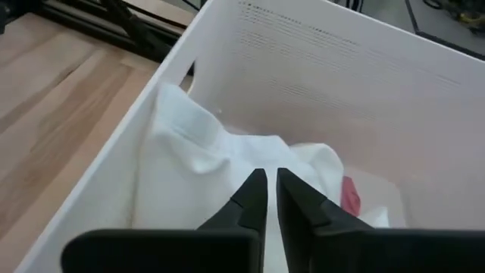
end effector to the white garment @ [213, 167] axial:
3.1 cm.
